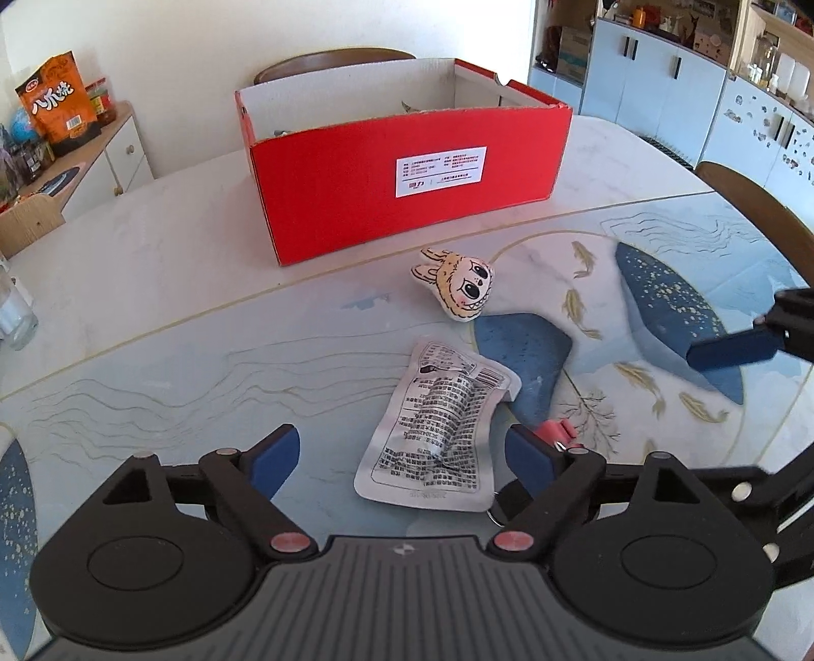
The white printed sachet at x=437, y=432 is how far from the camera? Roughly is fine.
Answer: about 7 in
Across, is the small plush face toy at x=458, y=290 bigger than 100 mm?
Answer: no
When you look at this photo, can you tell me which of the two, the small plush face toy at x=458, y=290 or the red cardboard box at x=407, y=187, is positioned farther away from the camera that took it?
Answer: the red cardboard box
